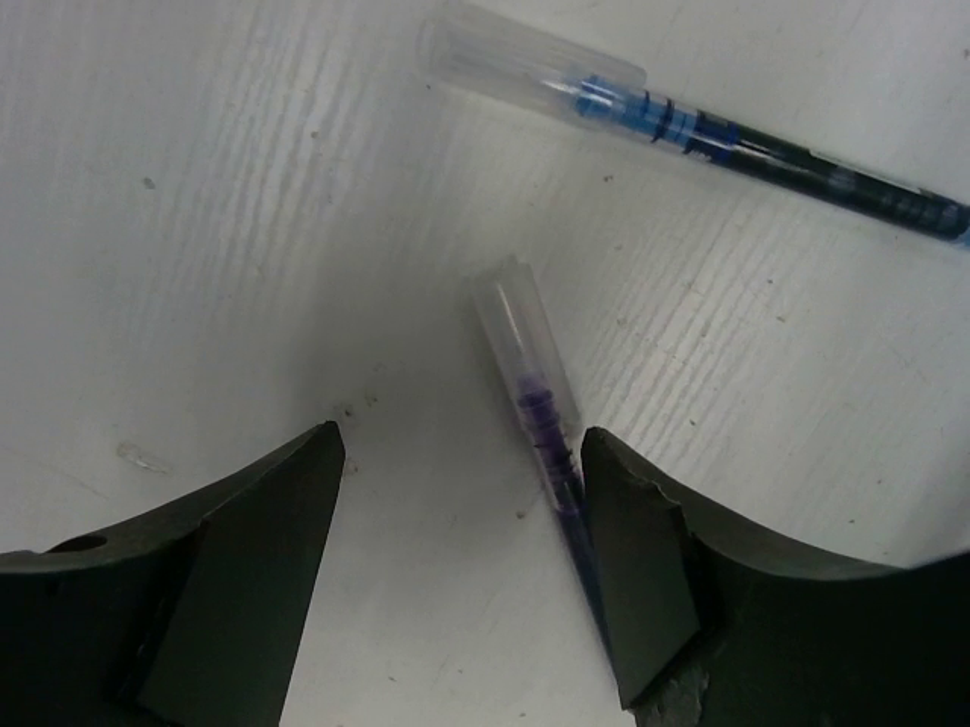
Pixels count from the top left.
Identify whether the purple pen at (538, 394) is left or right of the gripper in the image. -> right
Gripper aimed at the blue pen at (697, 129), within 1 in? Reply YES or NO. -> NO
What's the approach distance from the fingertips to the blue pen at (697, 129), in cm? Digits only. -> 4.1
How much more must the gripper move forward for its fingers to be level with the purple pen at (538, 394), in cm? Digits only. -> 0.9
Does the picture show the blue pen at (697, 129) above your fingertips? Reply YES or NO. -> YES
